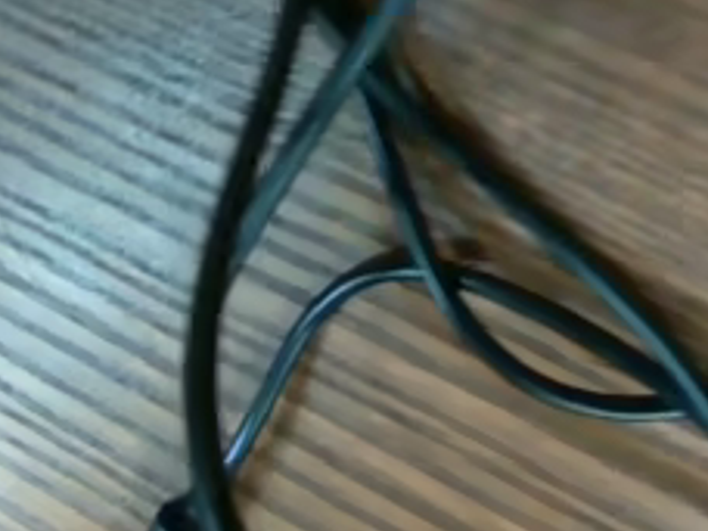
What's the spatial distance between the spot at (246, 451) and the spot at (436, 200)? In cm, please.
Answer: 6 centimeters
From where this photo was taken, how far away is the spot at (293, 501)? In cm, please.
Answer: 18 centimeters
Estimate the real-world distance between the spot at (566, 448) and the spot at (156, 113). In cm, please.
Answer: 8 centimeters
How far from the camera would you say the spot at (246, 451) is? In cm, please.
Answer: 17 centimeters
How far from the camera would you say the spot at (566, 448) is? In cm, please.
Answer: 15 centimeters
